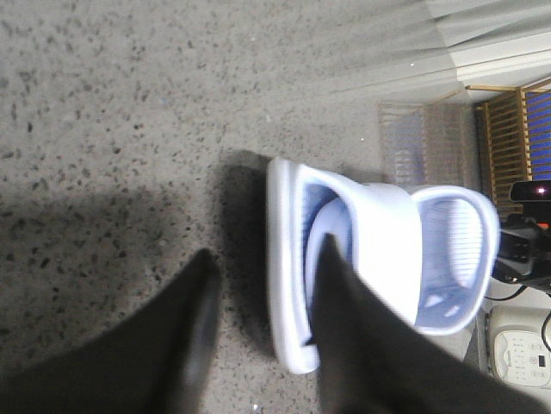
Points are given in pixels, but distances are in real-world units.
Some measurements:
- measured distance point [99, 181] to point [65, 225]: 1.7cm
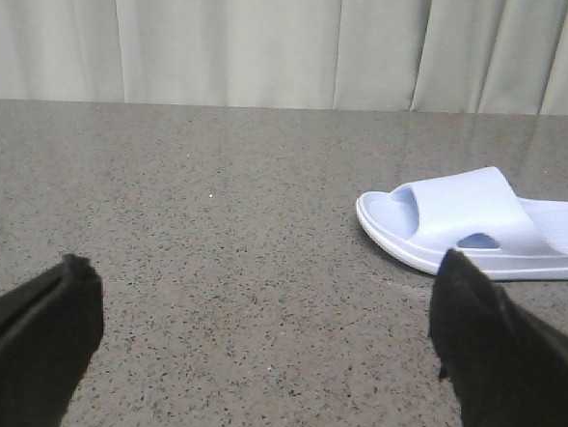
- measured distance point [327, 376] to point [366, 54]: 51.1cm
